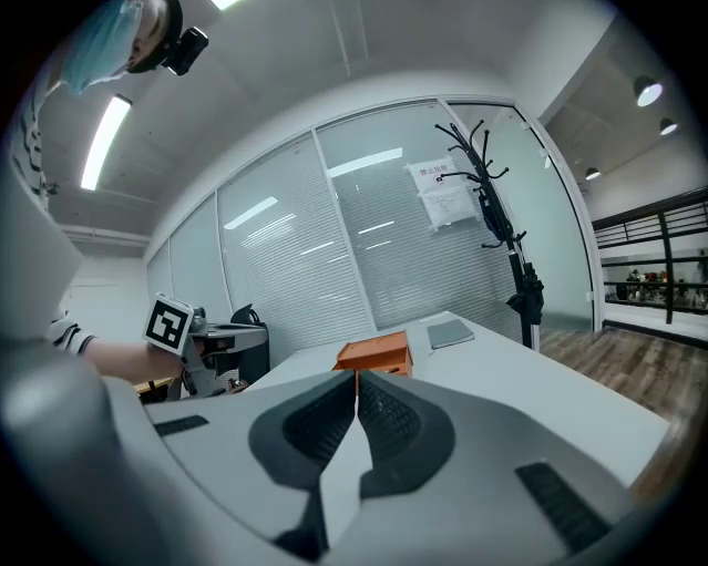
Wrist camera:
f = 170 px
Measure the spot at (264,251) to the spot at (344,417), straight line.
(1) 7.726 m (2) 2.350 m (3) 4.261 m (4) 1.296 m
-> (4) 1.296 m
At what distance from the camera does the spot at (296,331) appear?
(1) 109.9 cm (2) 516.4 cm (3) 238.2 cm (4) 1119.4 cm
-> (1) 109.9 cm
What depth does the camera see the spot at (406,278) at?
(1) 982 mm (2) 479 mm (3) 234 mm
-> (1) 982 mm
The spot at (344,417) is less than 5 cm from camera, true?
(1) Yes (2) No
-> (2) No
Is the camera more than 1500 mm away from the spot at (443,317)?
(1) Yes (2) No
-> (2) No
